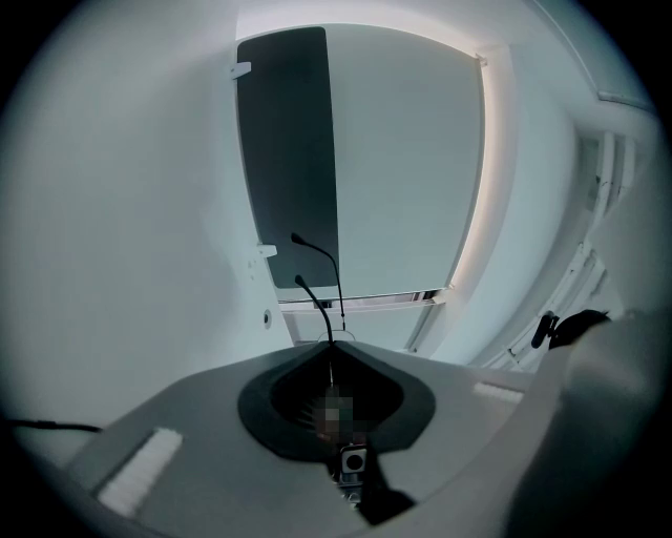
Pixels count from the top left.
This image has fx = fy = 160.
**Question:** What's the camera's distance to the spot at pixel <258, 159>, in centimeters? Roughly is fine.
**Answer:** 34 centimeters

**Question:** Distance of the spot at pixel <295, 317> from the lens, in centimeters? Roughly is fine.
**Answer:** 105 centimeters

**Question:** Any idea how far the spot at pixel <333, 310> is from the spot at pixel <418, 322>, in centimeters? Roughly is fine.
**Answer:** 67 centimeters

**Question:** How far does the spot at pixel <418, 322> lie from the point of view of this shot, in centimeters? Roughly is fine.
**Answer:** 110 centimeters

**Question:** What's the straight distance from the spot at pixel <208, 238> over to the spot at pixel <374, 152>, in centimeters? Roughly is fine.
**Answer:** 56 centimeters

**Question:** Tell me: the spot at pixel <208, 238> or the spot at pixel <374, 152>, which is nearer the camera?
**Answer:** the spot at pixel <208, 238>

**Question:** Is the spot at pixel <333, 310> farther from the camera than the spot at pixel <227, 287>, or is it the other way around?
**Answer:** the spot at pixel <333, 310>

